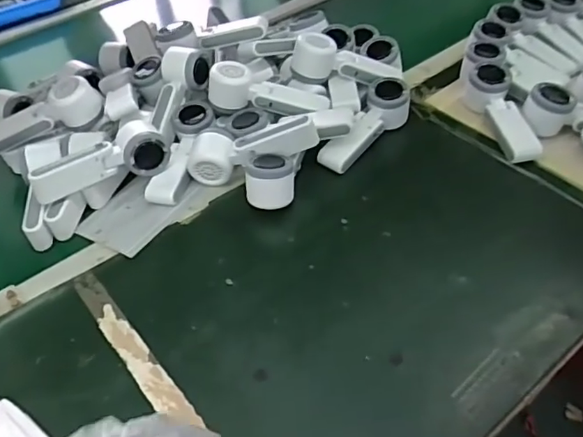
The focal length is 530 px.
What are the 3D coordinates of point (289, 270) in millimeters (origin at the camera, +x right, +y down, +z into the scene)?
(-3, 57, 592)

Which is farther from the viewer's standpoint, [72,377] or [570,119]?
[570,119]

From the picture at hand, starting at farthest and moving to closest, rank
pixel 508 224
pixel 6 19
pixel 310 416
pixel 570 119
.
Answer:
pixel 6 19 → pixel 570 119 → pixel 508 224 → pixel 310 416

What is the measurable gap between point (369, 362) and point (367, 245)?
0.150m

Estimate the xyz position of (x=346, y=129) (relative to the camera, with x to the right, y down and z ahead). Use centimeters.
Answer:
(6.9, -11.2, 67.5)

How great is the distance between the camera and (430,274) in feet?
1.962

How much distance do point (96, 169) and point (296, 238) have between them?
259 mm

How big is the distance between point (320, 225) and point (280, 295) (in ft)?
0.372

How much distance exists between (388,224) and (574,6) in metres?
0.548

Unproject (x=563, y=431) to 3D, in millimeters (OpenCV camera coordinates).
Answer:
(585, 457, 1158)

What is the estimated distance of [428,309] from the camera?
0.566 meters

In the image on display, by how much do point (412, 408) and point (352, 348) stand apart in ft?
0.257

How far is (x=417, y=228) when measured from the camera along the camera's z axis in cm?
63.0

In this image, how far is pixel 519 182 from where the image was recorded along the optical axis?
670 mm

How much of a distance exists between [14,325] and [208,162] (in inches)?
10.99

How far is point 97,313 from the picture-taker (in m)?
0.561

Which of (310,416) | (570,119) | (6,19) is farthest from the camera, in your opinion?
(6,19)

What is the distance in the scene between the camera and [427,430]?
46.1 centimetres

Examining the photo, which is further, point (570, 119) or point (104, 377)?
point (570, 119)

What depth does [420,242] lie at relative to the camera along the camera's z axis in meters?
0.617

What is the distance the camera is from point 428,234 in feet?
2.054

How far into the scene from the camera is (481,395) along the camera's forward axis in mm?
485

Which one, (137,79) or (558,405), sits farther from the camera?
(558,405)
